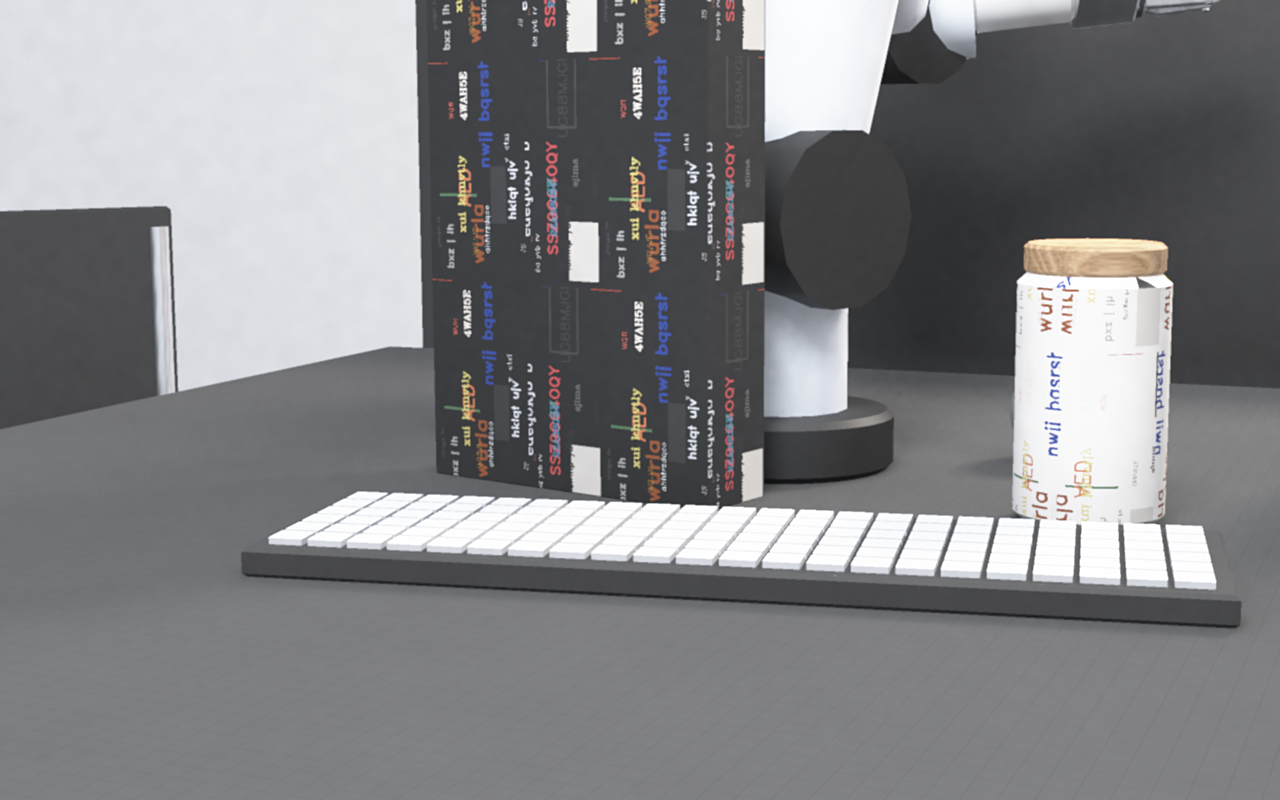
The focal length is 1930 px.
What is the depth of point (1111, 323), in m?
0.937
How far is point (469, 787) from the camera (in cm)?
60.0
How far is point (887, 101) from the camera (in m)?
1.636
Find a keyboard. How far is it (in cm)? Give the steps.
Location: (765, 557)
Edge pixels: (283, 528), (1234, 578)
Apparent size = sqrt((1234 - 283)**2 + (578 - 528)**2) = 952 px
Real size ~ 42.4 cm
Distance = focal length * real size / apparent size = 1930 * 42.4 / 952 = 86.0 cm
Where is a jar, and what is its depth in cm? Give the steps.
Location: (1092, 381)
Edge pixels: (1015, 379), (1168, 383)
Apparent size = sqrt((1168 - 1015)**2 + (383 - 379)**2) = 153 px
Real size ~ 7.4 cm
Distance = focal length * real size / apparent size = 1930 * 7.4 / 153 = 93.3 cm
